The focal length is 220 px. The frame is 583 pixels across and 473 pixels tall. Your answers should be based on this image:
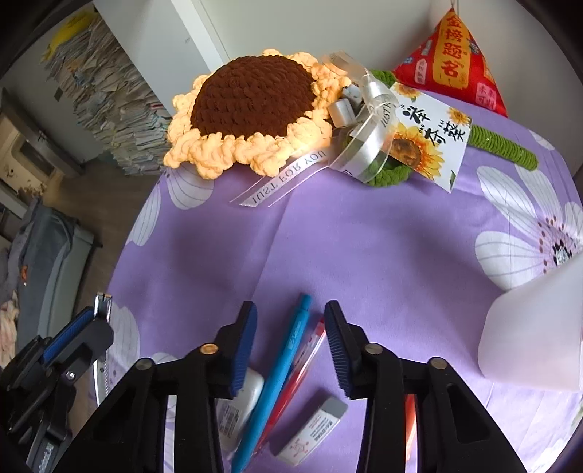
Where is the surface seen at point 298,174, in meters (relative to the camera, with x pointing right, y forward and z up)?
(0.007, 0.164, 0.057)

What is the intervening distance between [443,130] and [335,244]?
0.471 feet

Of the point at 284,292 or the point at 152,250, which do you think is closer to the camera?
the point at 284,292

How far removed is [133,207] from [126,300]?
1.22 meters

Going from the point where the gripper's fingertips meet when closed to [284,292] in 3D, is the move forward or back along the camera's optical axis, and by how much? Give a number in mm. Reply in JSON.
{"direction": "forward", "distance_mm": 23}

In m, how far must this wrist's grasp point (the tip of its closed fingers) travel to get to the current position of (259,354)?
0.04

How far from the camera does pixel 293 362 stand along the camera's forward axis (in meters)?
0.13

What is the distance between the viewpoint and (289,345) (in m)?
0.13

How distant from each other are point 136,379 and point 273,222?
0.474ft

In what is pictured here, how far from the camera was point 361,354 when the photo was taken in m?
0.07

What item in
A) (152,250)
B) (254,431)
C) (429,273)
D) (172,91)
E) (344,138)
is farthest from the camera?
(172,91)

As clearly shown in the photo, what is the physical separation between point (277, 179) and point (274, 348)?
124 mm

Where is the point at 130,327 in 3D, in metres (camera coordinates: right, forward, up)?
(-0.156, 0.171, -0.077)

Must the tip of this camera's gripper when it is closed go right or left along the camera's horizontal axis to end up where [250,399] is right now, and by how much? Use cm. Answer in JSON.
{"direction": "left", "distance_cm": 2.4}

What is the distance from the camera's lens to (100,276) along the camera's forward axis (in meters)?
0.96

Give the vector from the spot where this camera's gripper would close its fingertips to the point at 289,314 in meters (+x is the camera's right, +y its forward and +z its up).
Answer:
(-0.001, 0.016, -0.007)

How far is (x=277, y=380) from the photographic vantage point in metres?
0.12

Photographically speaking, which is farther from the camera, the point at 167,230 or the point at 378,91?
the point at 167,230

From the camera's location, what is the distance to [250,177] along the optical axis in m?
0.20

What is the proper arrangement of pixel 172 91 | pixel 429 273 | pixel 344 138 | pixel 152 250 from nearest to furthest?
pixel 429 273 → pixel 344 138 → pixel 152 250 → pixel 172 91

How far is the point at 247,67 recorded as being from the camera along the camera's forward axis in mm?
149

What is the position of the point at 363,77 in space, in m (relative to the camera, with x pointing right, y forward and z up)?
(0.059, 0.135, 0.138)

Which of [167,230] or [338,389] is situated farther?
[167,230]

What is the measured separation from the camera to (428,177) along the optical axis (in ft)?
0.44

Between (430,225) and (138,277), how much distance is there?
0.881ft

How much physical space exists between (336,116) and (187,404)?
0.669 feet

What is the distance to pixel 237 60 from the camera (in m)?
0.16
